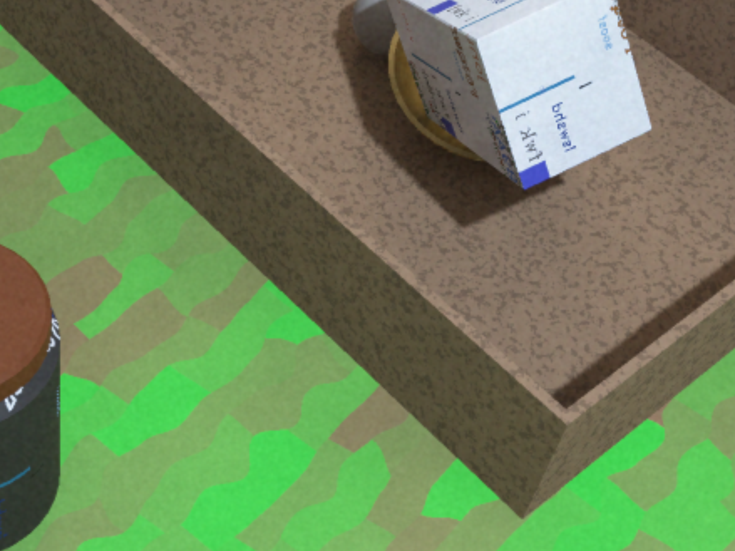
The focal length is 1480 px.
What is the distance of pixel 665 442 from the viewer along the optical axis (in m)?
0.70

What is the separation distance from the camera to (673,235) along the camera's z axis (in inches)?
30.75

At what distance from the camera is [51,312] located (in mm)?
542

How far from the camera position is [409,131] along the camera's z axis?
80.0 centimetres

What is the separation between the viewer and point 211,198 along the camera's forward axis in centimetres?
72.6

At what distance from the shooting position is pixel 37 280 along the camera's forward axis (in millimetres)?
548

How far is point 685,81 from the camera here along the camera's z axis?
2.823 feet

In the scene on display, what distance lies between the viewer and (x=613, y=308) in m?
0.74

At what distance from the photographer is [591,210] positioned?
0.78 meters
